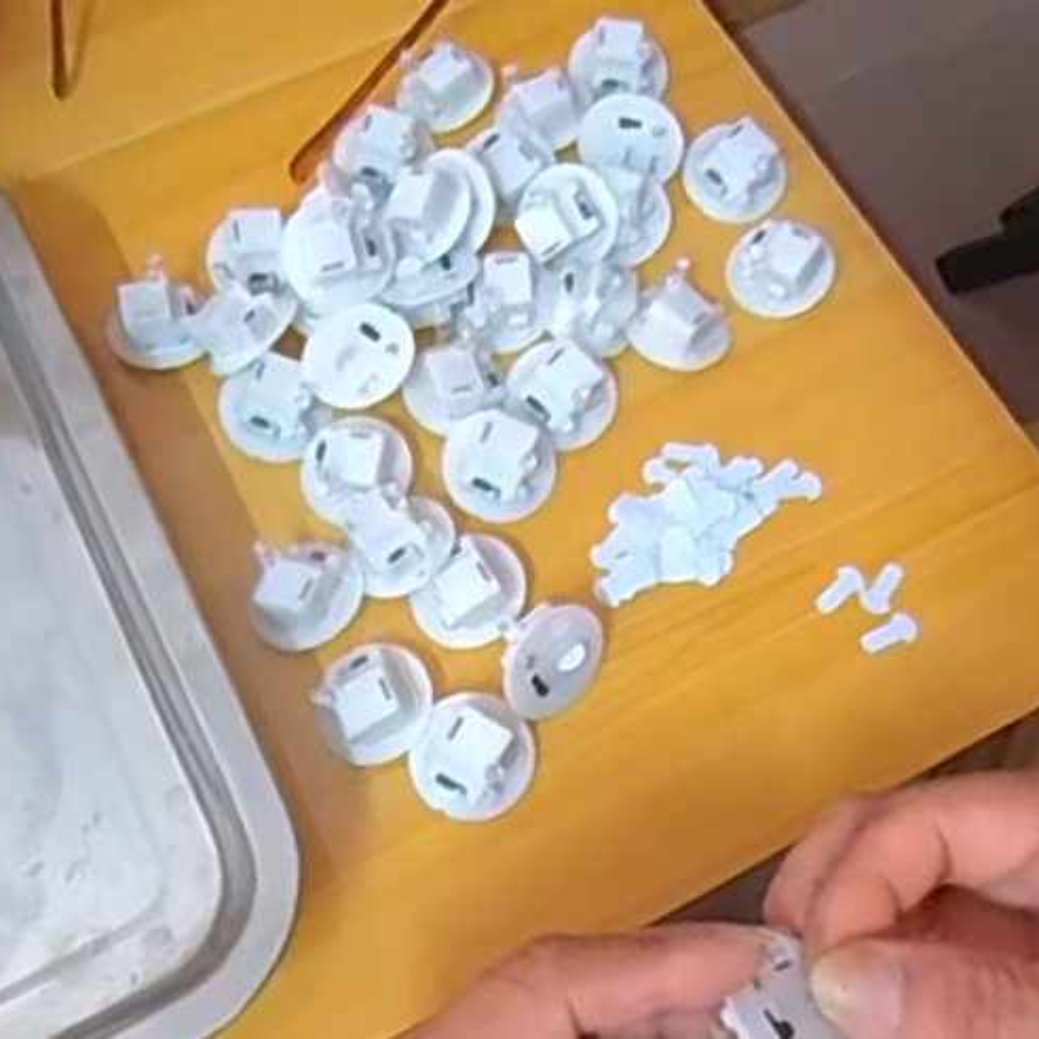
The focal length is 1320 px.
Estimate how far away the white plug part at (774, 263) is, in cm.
40.5
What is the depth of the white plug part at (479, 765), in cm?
34.8
